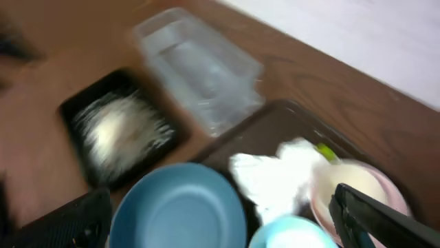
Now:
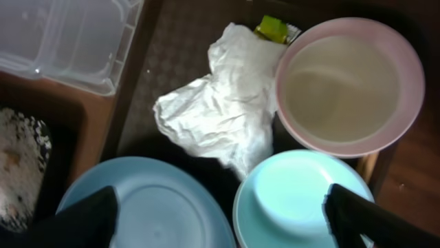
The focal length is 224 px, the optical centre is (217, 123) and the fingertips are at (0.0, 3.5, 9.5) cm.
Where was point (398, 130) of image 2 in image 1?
out of view
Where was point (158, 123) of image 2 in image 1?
[230, 166]
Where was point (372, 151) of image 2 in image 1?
out of view
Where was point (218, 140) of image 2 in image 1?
[263, 195]
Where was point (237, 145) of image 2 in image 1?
[272, 205]
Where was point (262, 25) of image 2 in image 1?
[319, 147]
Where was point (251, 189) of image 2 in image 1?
[264, 241]
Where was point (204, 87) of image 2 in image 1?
[268, 161]
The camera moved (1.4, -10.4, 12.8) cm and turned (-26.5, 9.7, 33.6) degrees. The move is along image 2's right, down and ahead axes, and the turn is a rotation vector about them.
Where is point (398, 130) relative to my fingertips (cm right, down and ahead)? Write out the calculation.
Same point in image 1: out of view, so can't triangulate
Depth ≈ 18.6 cm
Right of the camera ≈ 15.2 cm
Down from the camera ≈ 0.6 cm
From the fingertips = (right, down, depth) - fingertips = (15.2, 0.6, 18.6) - (0.0, 3.5, 9.5) = (15.2, -2.9, 9.1) cm
Would the fingertips close on that exact spot? no
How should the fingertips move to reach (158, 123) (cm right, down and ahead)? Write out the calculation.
Same point in image 1: (230, 166)
Lens distortion: small
Without the rotation = (230, 166) rotated by (26.5, -9.7, -33.6) degrees = (185, 63)
Shift in y = 63 - 123 = -60 px
Pixels from centre = 63 - 123 = -60 px
Depth = (focal length · move down - pixels from centre · move ahead) / shift = (224 · (-10.4) - (-60) · 12.8) / (-60) = (-2329.6 - (-768)) / (-60) = -1561.6 / (-60) = 26.0 cm
Right of the camera = (x - centre x) · depth / focal length = (158 - 217) · 26.0 / 224 = -6.8 cm
Down from the camera = (y - centre y) · depth / focal length = (123 - 123) · 26.0 / 224 = 0.0 cm
From the fingertips = (right, down, depth) - fingertips = (-6.8, 0.0, 26.0) - (0.0, 3.5, 9.5) = (-6.8, -3.5, 16.5) cm
Would the fingertips close on that exact spot? no
